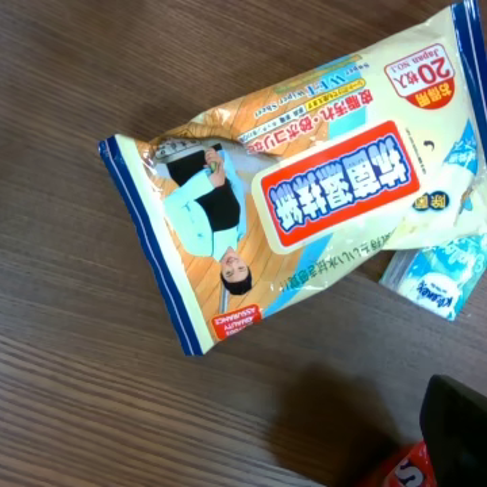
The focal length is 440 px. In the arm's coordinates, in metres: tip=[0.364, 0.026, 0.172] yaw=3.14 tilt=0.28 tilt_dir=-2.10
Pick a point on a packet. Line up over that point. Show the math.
Packet: at (342, 167)
Spot straight below the gripper: (162, 248)
Offset right in the image: about 0.101 m
Offset up in the image: about 0.044 m
Image right, in the arm's axes = (cos(yaw), sin(yaw)) = (cos(3.14), sin(3.14)) = (-1.000, 0.002)
Image up, in the arm's axes = (-sin(yaw), cos(yaw)) = (-0.002, -1.000)
Move = offset right * image right + offset up * image up = 0.101 * (-1.000, 0.002) + 0.044 * (-0.002, -1.000) = (-0.101, -0.044) m
Goal = tip + move = (0.364, 0.026) + (-0.101, -0.044) = (0.263, -0.018) m
Distance to move = sqrt((-0.101)^2 + (-0.044)^2) = 0.110 m
Lined up before the move (within 0.02 m)? 0.110 >= 0.02, so no
